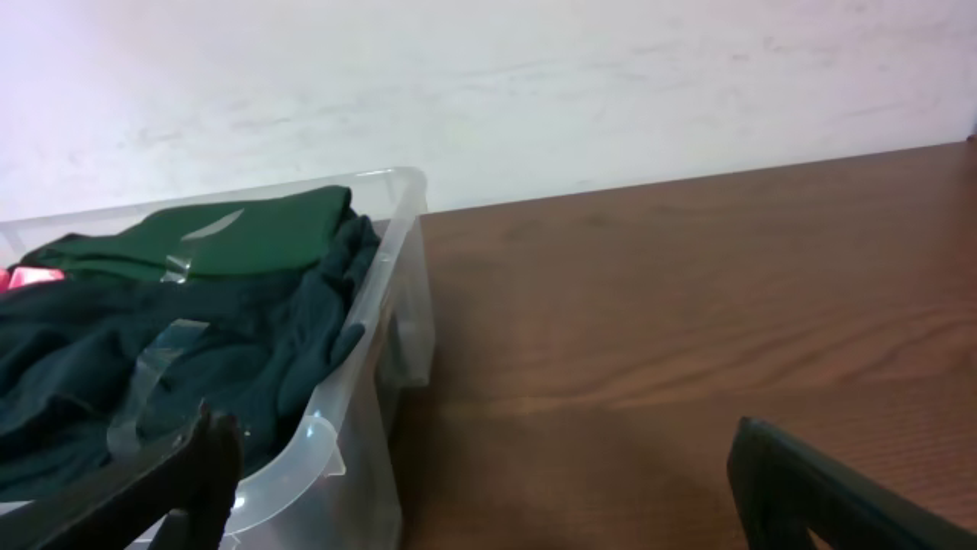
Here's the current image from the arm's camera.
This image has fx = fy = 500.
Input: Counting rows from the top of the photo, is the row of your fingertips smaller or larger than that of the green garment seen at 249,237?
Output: larger
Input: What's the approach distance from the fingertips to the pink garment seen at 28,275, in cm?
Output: 17.3
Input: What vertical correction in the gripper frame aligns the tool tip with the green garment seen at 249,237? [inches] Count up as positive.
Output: -1.2
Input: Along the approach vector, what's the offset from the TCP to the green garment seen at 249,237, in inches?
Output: 7.9
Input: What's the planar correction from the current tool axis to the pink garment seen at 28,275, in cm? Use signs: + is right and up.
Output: (-25.3, -4.3)
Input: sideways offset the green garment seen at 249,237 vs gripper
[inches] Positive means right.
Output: -5.5
